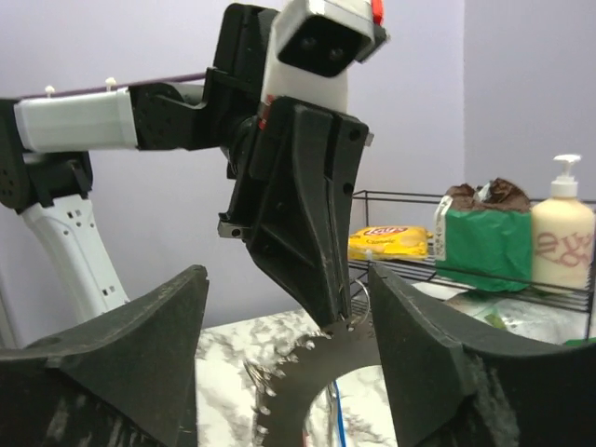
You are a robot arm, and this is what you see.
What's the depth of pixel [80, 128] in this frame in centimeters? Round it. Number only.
36
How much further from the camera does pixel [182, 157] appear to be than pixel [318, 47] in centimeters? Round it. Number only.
53
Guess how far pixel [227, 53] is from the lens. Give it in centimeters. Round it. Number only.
27
